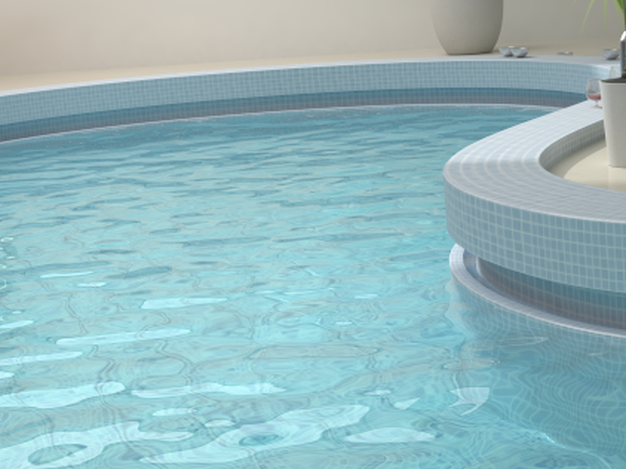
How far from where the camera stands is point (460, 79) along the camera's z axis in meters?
9.70

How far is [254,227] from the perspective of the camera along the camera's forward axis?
5725 mm

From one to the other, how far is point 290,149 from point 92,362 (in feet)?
14.1

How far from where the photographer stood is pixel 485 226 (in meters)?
4.12

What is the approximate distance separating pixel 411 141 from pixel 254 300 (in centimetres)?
369

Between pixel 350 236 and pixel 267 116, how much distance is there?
4753mm

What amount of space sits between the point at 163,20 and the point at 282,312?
8.74m

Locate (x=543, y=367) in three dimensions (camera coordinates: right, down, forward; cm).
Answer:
(61, 35, 347)

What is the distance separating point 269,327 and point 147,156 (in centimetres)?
432

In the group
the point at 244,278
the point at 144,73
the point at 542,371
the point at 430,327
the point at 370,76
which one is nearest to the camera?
the point at 542,371

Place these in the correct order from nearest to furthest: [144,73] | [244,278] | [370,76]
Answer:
1. [244,278]
2. [370,76]
3. [144,73]

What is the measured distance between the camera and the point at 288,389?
351 centimetres

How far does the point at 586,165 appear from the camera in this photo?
5020 mm

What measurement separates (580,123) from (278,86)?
483 centimetres

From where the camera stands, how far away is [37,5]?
1275 centimetres

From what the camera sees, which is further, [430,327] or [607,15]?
[607,15]

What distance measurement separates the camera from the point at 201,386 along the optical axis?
11.8 ft

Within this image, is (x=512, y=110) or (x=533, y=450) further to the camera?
(x=512, y=110)

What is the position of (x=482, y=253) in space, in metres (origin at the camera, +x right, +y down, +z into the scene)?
(0.54, 0.06, 4.17)

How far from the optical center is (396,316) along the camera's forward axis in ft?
13.5

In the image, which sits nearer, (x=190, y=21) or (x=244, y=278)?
(x=244, y=278)

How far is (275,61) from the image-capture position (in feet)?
39.8

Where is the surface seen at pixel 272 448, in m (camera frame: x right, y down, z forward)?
(-0.09, 0.49, 3.10)
